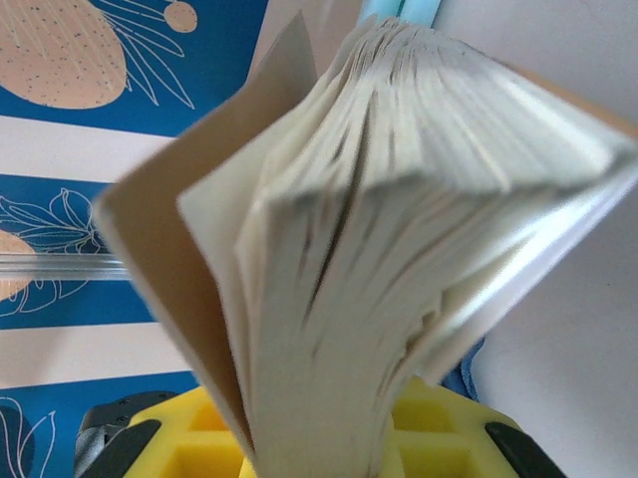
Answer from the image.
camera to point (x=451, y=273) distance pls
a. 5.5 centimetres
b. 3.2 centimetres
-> a.
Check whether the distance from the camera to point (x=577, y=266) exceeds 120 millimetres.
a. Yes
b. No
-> a.
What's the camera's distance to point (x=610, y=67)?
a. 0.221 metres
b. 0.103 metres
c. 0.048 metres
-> a.
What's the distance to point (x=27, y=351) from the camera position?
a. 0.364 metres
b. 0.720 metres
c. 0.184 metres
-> b.
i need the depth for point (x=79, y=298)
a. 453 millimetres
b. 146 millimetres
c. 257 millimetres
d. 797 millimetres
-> d.
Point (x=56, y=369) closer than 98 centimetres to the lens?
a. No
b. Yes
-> b.
